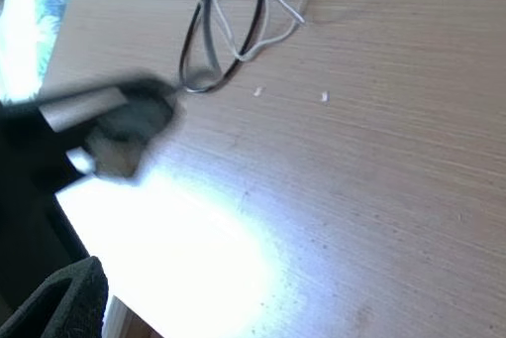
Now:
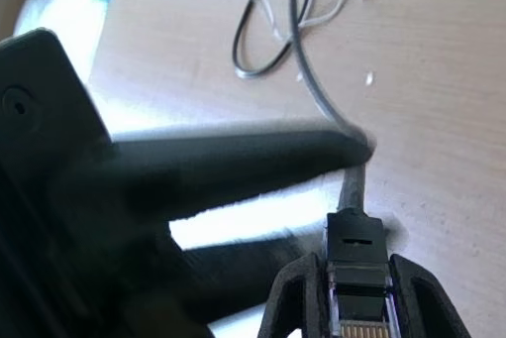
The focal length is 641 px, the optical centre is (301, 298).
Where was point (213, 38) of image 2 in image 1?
[169, 54]
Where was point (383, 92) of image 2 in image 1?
[337, 110]
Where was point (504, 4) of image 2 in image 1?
[448, 30]
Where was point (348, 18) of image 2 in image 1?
[301, 39]
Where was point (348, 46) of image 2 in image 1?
[302, 65]
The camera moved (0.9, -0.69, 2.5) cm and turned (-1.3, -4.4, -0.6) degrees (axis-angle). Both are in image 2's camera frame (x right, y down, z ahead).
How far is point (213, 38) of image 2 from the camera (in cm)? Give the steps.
Same point in image 1: (169, 54)
Lens distortion: small
Corrected for the turn = (169, 54) rotated by (1.3, 4.4, 0.6) degrees = (221, 39)
Parallax in x = 221 - 213 = 8 px, too small to triangulate
Depth: about 80.3 cm
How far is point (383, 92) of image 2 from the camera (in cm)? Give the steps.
Same point in image 1: (337, 110)
Lens distortion: small
Corrected for the turn = (337, 110) rotated by (1.3, 4.4, 0.6) degrees = (389, 93)
Parallax in x = 389 - 383 = 6 px, too small to triangulate
Depth: about 54.7 cm
